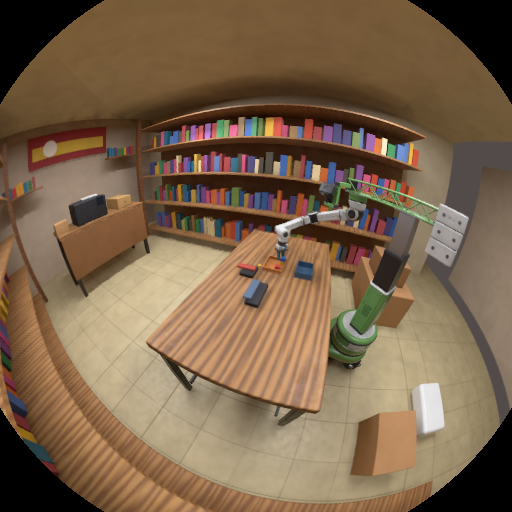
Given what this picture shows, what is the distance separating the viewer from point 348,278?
8.799 feet

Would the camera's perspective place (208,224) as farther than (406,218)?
Yes

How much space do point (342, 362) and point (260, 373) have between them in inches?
45.43

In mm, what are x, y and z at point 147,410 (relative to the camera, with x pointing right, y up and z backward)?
(-877, -1250, -870)

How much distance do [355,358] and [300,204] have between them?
7.021 feet

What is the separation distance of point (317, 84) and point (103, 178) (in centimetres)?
457.3

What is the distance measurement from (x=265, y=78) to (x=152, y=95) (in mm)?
1974

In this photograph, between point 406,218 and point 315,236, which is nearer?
point 406,218

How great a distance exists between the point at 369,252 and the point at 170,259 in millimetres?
3342

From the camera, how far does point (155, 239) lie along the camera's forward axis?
3.58 m

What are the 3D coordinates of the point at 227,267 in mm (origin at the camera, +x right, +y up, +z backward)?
(-225, -91, -1402)

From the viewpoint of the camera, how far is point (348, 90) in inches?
63.00

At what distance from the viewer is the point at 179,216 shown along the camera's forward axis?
3.42m

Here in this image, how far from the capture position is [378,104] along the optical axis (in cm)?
168.0

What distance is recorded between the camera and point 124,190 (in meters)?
3.44

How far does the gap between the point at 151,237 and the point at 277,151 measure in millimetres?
3260

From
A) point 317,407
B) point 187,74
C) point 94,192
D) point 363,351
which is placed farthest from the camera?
point 94,192

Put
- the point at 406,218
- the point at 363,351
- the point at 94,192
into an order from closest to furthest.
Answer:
the point at 406,218 < the point at 363,351 < the point at 94,192

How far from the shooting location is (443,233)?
0.52m

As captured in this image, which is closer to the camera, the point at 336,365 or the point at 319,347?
the point at 319,347

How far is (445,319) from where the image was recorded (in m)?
1.64

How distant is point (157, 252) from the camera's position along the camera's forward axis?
3086mm

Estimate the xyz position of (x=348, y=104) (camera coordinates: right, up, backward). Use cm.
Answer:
(161.3, 264.1, -203.2)
